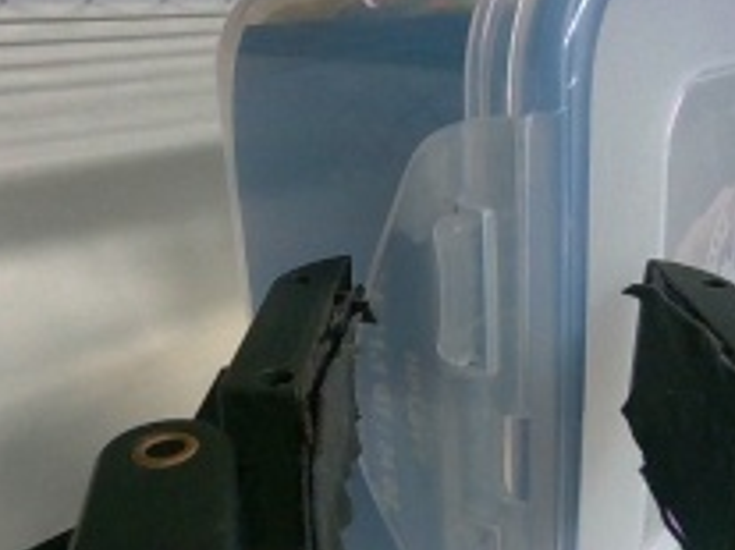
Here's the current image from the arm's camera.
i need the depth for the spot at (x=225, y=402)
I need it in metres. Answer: That's 0.075 metres.
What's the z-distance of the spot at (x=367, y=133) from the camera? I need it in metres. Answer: Looks like 0.102 metres.
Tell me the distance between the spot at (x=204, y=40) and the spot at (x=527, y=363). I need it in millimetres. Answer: I'd say 196 millimetres.
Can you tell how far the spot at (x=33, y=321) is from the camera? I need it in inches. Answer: It's about 6.5 inches away.
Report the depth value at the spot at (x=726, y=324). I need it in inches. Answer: It's 3.2 inches away.
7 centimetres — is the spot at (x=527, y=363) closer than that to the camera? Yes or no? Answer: no
